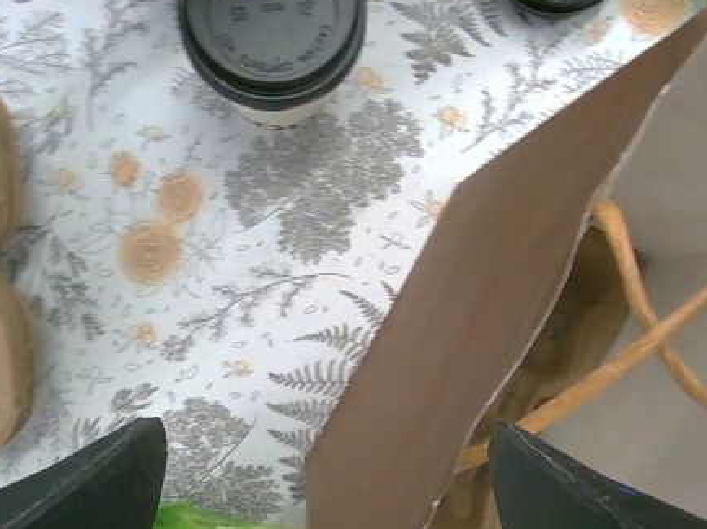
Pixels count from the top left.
From the wrist camera view, is the takeout coffee located at (x=274, y=28) on the gripper's left side? Answer in JSON. -> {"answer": true}
How far from the camera would you say the takeout coffee located at (x=274, y=28) is, in cm? Answer in JSON. -> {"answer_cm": 29.0}
